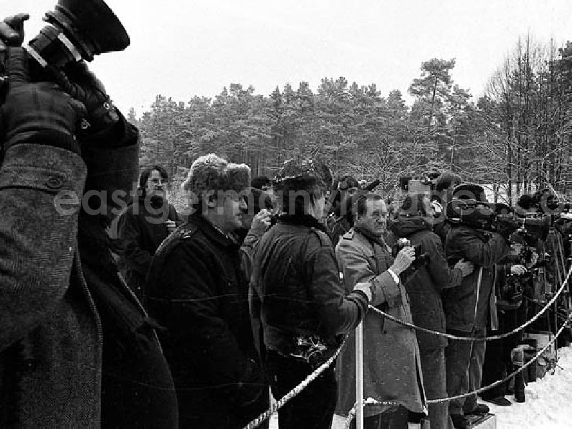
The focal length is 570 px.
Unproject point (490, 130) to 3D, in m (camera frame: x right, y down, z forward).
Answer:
(12.86, -5.27, 35.22)

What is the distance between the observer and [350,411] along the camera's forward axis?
13.0 feet

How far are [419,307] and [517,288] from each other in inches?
94.1

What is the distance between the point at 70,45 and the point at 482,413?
5757 millimetres

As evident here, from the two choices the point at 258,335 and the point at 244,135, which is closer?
the point at 258,335

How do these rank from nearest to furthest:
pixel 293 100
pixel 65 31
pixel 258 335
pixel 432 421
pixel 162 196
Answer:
pixel 65 31 < pixel 258 335 < pixel 432 421 < pixel 162 196 < pixel 293 100

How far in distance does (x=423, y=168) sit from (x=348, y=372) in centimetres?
3519

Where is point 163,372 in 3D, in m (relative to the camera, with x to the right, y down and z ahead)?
(-0.35, 0.45, 1.63)

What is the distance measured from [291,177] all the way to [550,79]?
32887 millimetres

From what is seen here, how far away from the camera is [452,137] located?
43967mm

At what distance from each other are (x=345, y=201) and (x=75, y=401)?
4862mm

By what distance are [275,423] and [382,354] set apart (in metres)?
1.94

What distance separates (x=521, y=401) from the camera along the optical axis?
21.6 feet

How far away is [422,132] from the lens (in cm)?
3998

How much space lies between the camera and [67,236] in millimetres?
1150

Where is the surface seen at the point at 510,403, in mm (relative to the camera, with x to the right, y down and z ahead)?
(2591, 2182, 6476)

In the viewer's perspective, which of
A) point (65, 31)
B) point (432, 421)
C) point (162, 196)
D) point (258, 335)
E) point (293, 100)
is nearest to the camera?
point (65, 31)

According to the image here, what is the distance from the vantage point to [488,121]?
36.2 metres

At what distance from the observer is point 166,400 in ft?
5.34

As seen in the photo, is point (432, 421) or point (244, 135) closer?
point (432, 421)

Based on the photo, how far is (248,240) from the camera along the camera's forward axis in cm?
517

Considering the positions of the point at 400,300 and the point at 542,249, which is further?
the point at 542,249

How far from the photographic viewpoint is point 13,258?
1.07m
